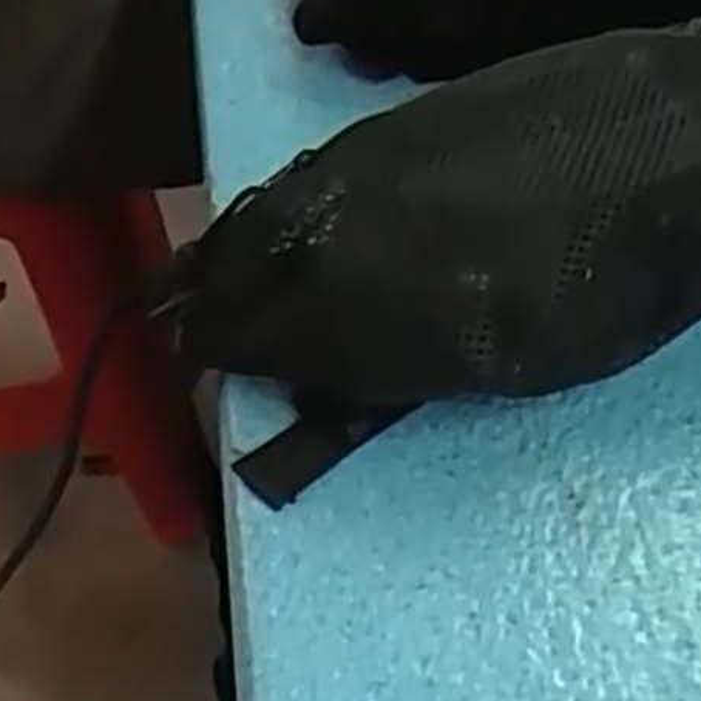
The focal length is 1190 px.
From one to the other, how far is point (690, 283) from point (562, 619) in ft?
0.377

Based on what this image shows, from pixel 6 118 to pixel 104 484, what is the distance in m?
0.544

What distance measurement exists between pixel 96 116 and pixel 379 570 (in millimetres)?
535

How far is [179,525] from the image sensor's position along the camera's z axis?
124.8cm

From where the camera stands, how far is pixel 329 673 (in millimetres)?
363

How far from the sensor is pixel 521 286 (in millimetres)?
374

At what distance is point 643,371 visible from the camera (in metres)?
0.430

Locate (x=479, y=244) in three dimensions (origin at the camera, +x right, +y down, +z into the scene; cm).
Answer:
(4.2, -3.4, 37.9)

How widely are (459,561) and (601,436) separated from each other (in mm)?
72

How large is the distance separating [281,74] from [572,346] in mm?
265

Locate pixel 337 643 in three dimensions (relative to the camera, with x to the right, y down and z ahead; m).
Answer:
(-0.003, 0.087, 0.370)

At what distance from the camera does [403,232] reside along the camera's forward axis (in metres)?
0.384

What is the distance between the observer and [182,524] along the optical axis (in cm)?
124.7

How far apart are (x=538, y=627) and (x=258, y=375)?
0.136 metres

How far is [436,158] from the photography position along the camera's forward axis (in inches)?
15.77

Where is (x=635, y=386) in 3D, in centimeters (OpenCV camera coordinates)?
(10.4, 1.3, 42.8)

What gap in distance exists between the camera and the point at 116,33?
0.800 m

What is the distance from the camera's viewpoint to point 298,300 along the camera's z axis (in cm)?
39.7
